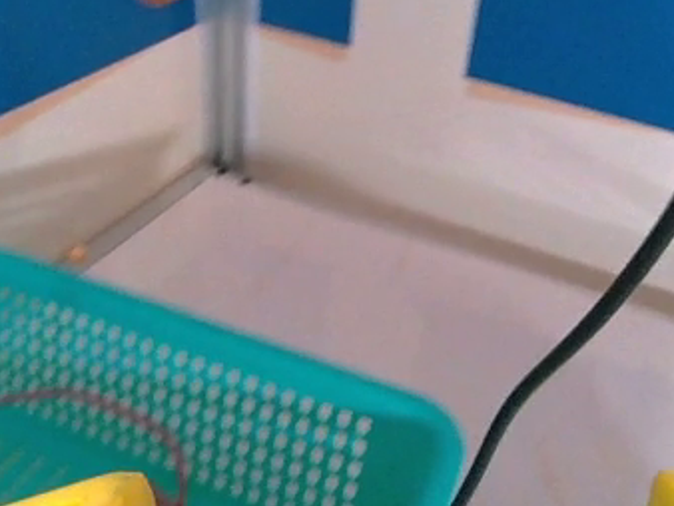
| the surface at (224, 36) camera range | 0.742 metres. |
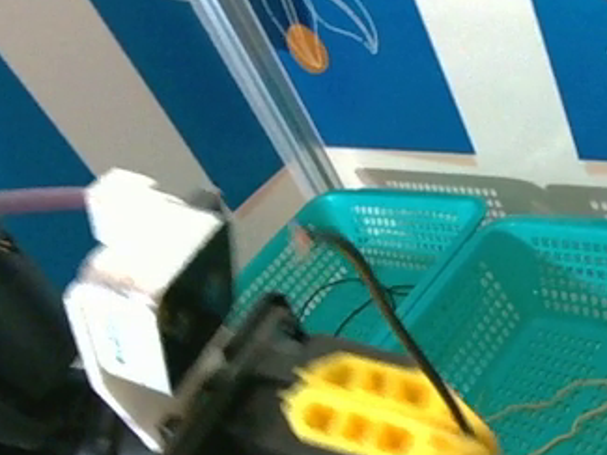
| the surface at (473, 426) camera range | 0.215 metres. |
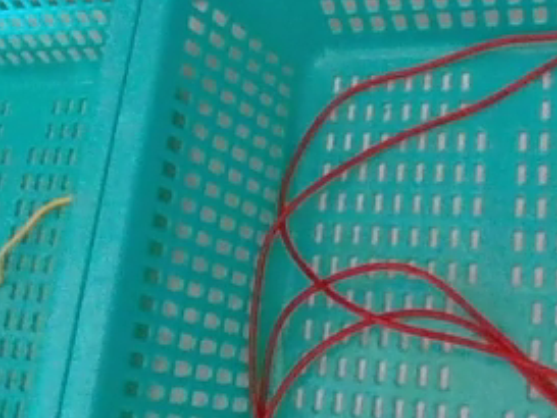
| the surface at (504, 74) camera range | 0.365 metres. |
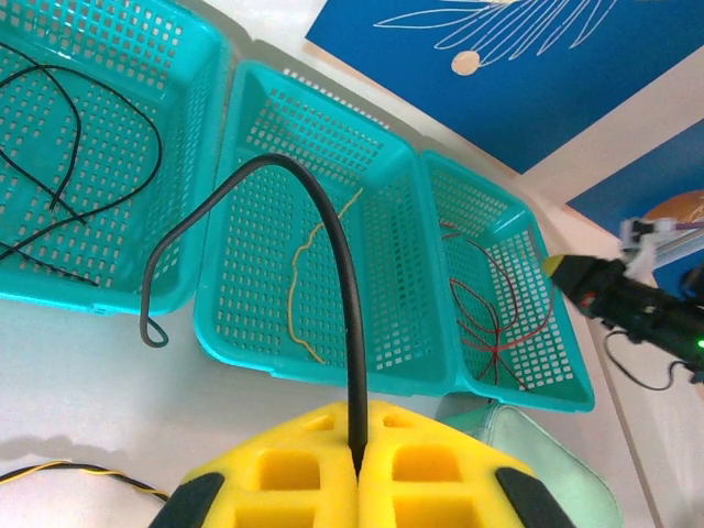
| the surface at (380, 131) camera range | 0.567 metres. |
